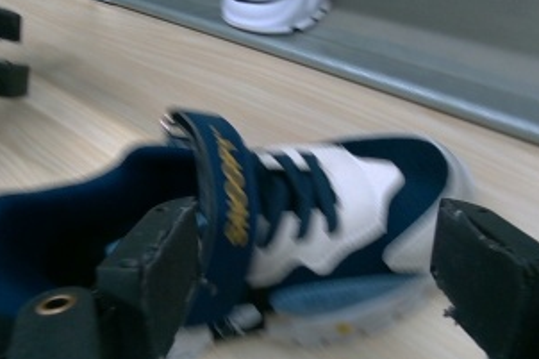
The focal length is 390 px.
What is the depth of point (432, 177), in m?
0.169
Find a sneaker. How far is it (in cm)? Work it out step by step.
Pixel: (275, 9)
Edge pixels: (222, 9), (329, 9)
Span in the image = 329 - 222 = 107 px
Actual span ~ 8.4 cm
Depth = focal length * actual span / span in the image = 390 * 8.4 / 107 = 30.6 cm
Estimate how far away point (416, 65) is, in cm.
26.1
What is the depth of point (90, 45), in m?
0.352
